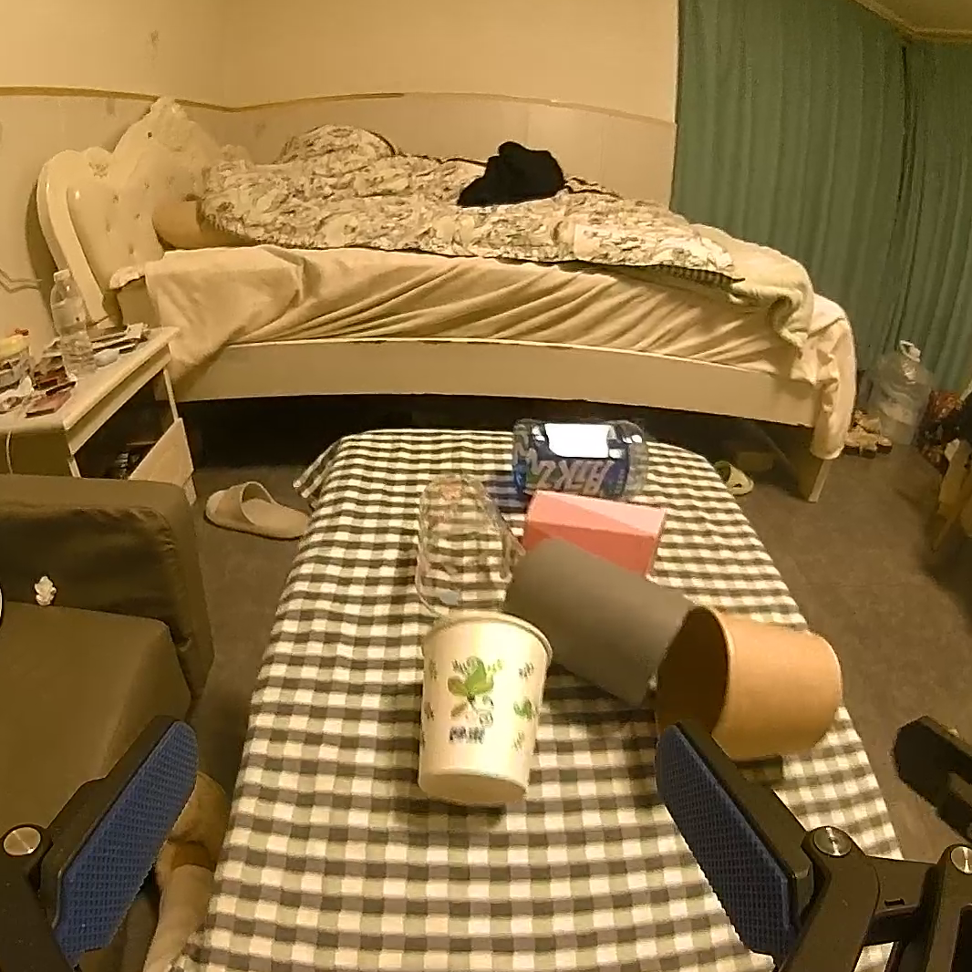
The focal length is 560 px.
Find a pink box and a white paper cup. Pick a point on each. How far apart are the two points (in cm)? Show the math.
Pink box: pixel (619, 533), depth ≈ 36.4 cm
White paper cup: pixel (488, 661), depth ≈ 27.0 cm
Difference across the image ≈ 12.1 cm
Depth difference = 36.4 - 27.0 = 9.4 cm
Distance = √(difference across the image² + depth difference²) = √(12.1² + 9.4²) = 15.3 cm
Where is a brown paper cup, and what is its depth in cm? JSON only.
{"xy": [761, 686], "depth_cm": 24.0}
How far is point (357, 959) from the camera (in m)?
0.21
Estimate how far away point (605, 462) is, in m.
0.45
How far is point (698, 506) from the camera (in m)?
0.49
